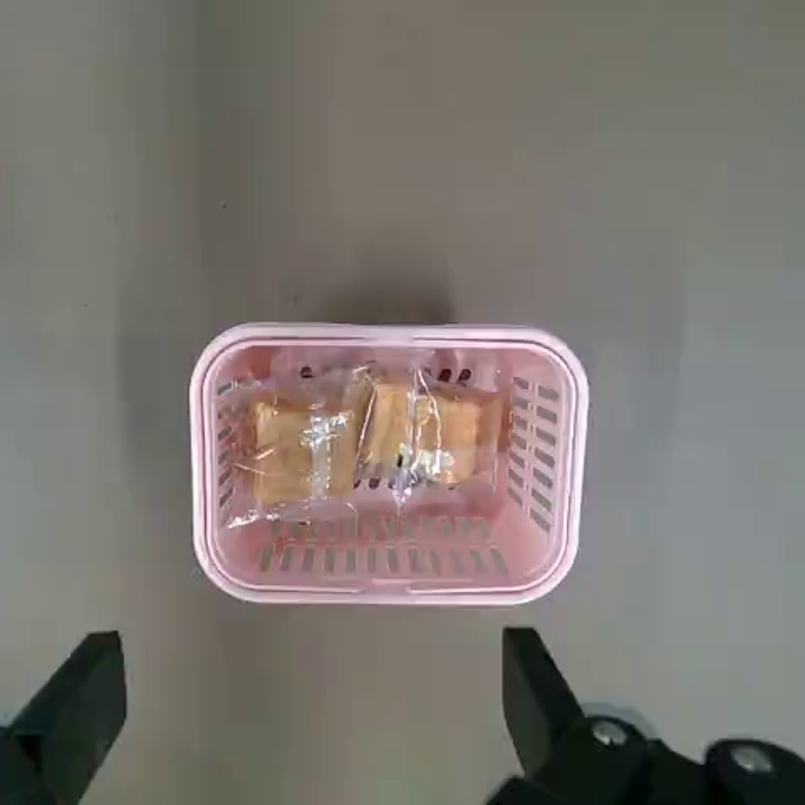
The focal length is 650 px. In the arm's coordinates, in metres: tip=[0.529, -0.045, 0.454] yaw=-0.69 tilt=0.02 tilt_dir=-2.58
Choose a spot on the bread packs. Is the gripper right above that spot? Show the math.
Bread packs: at (353, 443)
Where the gripper would land: (347, 416)
Gap right in the picture ≈ 0.004 m
Gap up in the picture ≈ -0.020 m
Picture right, in the arm's axes = (cos(yaw), sin(yaw)) = (cos(-0.69), sin(-0.69)) = (0.771, -0.637)
Picture up, in the arm's axes = (-sin(yaw), cos(yaw)) = (0.637, 0.771)
Move = gap right × picture right + gap up × picture up = 0.004 × (0.771, -0.637) + (-0.020) × (0.637, 0.771) = (-0.010, -0.018) m
Goal = tip + move = (0.529, -0.045) + (-0.010, -0.018) = (0.519, -0.063) m
Length of the move = √((-0.010)² + (-0.018)²) = 0.021 m
Lined up (within 0.02 m)? 0.021 ≥ 0.02, so no
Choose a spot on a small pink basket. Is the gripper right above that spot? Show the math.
Small pink basket: at (394, 562)
Where the gripper would land: (347, 416)
Gap right in the picture ≈ 0.035 m
Gap up in the picture ≈ -0.120 m
Picture right, in the arm's axes = (cos(yaw), sin(yaw)) = (cos(-0.69), sin(-0.69)) = (0.771, -0.637)
Picture up, in the arm's axes = (-sin(yaw), cos(yaw)) = (0.637, 0.771)
Move = gap right × picture right + gap up × picture up = 0.035 × (0.771, -0.637) + (-0.120) × (0.637, 0.771) = (-0.049, -0.115) m
Goal = tip + move = (0.529, -0.045) + (-0.049, -0.115) = (0.480, -0.160) m
Length of the move = √((-0.049)² + (-0.115)²) = 0.125 m
Lined up (within 0.02 m)? 0.125 ≥ 0.02, so no
